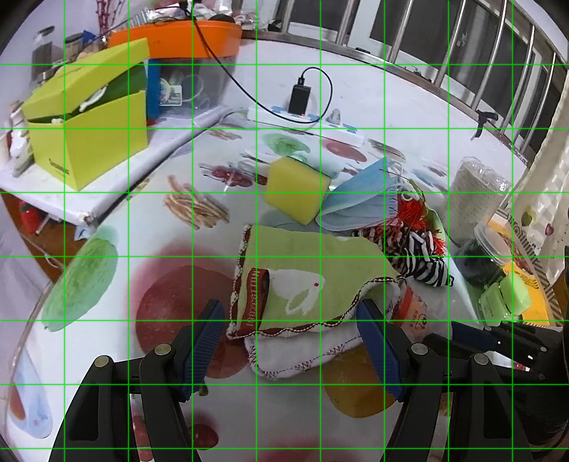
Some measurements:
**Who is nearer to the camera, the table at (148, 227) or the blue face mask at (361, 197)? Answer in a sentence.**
For the table at (148, 227) versus the blue face mask at (361, 197), closer to the camera is the table.

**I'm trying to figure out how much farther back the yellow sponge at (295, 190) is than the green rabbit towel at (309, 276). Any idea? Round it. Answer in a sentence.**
The yellow sponge at (295, 190) is more remote from the camera than the green rabbit towel at (309, 276) by 7 centimetres.

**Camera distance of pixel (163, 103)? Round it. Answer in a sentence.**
Relative to the camera, pixel (163, 103) sits at a depth of 40 centimetres.

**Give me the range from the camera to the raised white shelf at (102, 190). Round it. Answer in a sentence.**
The distance from the camera to the raised white shelf at (102, 190) is 22 centimetres.

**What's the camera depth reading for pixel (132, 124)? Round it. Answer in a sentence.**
The scene depth at pixel (132, 124) is 25 centimetres.

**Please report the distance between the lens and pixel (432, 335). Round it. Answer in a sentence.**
Along the camera's viewing axis, pixel (432, 335) is 13 centimetres out.

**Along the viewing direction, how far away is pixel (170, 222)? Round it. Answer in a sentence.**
Relative to the camera, pixel (170, 222) sits at a depth of 18 centimetres.

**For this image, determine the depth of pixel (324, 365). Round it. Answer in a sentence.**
The distance between the lens and pixel (324, 365) is 13 centimetres.

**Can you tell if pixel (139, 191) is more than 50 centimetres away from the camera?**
No.

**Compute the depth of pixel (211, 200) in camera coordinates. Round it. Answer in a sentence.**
From the viewpoint of this photo, pixel (211, 200) is 22 centimetres away.

